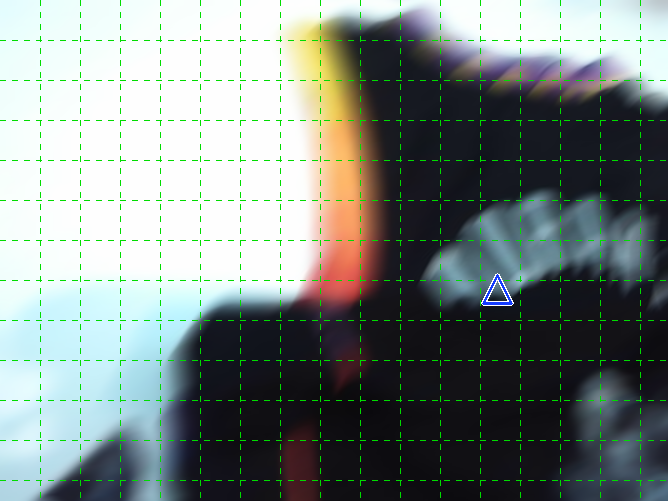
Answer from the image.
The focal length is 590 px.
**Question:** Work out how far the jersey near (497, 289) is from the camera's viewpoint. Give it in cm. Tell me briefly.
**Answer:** From where the picture was taken, the jersey near (497, 289) is about 29.1 cm away.

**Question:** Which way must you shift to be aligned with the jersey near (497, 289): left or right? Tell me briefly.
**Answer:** To bring the tool in line with the jersey near (497, 289), nudge it right.

